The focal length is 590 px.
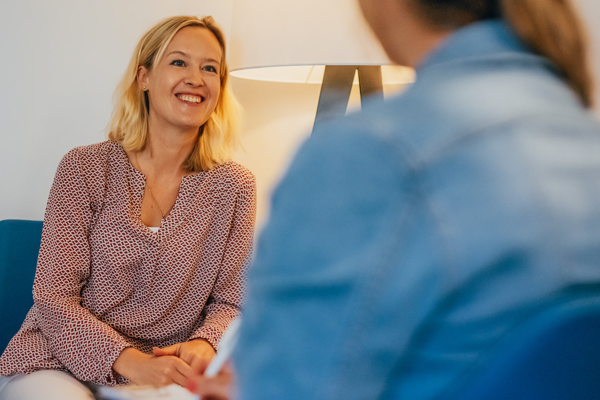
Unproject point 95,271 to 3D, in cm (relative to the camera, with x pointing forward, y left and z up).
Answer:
(149, 51, -18)

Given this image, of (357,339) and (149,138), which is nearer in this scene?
(357,339)

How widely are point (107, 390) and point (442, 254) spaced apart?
540mm

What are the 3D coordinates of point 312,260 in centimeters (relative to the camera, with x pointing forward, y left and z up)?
(43, -1, -4)

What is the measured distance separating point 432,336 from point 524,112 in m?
0.18

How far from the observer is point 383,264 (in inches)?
15.9

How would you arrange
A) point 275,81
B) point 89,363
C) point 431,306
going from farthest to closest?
point 275,81, point 89,363, point 431,306

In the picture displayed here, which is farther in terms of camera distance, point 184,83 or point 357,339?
point 184,83

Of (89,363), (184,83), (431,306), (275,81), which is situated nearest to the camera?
(431,306)

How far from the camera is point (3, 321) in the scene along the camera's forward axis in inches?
62.1

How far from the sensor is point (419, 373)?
44 cm

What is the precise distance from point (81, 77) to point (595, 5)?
147 centimetres

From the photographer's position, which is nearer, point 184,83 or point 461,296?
point 461,296

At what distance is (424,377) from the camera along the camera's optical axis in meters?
0.44

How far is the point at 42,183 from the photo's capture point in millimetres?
1903

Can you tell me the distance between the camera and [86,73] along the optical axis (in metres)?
1.90

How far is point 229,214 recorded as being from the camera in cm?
159

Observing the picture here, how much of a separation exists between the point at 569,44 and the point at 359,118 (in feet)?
0.79

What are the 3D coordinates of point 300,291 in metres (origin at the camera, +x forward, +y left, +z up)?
(0.43, 0.00, -0.07)

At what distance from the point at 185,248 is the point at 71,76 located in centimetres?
76

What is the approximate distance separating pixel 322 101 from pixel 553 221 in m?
1.12

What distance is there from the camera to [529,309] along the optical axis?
0.41 metres

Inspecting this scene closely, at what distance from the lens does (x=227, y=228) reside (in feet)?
5.19
